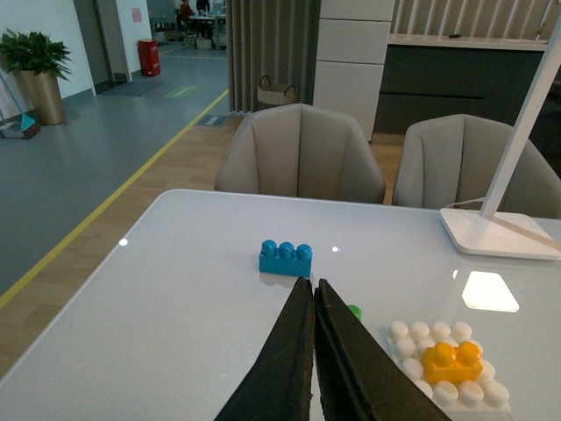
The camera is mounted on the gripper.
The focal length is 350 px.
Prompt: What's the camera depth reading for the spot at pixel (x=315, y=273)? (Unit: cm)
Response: 65.8 centimetres

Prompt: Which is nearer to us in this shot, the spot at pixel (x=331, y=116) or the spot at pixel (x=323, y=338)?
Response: The spot at pixel (x=323, y=338)

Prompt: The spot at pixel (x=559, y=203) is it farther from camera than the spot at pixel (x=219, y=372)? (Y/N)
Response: Y

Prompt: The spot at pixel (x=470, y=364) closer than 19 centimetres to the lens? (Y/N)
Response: N

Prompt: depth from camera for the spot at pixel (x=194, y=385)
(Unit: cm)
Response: 45.7 centimetres

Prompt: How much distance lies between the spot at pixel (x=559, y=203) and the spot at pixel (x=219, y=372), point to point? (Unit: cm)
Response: 92.5 centimetres

